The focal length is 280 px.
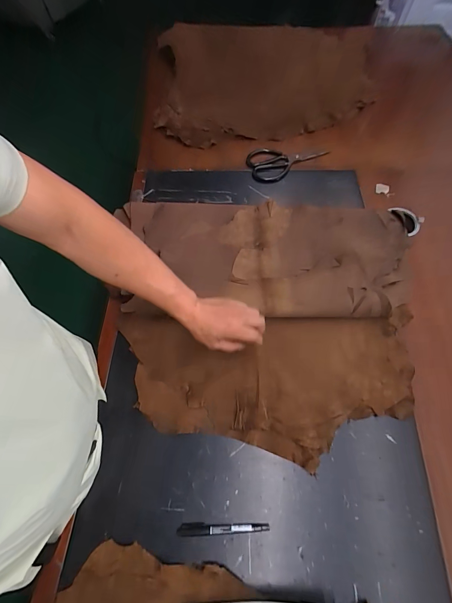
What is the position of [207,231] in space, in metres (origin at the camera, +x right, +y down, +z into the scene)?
(-0.041, -0.155, 0.624)

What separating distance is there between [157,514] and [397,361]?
0.513 metres

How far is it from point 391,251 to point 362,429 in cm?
39.2

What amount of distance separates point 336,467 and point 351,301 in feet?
0.990

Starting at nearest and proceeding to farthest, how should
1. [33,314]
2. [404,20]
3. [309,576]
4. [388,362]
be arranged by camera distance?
[33,314], [309,576], [388,362], [404,20]

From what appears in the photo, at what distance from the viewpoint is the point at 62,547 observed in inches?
16.97

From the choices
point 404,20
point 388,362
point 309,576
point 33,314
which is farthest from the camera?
point 404,20

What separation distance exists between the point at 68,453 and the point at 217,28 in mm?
1574

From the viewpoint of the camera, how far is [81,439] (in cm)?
31.3

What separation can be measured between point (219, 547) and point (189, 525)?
0.054 metres

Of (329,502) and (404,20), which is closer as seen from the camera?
(329,502)

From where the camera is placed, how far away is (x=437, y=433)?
50.0cm

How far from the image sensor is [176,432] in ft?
1.634

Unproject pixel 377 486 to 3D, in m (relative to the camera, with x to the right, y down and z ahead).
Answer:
(0.251, 0.307, 0.467)

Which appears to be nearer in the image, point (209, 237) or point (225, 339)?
point (225, 339)

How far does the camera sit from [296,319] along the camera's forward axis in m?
0.567

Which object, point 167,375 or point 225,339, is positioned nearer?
point 225,339

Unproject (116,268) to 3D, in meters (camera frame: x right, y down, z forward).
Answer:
(-0.143, -0.043, 0.367)

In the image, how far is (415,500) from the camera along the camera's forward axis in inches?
18.19

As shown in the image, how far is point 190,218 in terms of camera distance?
0.644 meters

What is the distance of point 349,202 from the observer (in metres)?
0.773

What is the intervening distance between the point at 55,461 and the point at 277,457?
35.0 centimetres

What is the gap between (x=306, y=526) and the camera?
444 mm
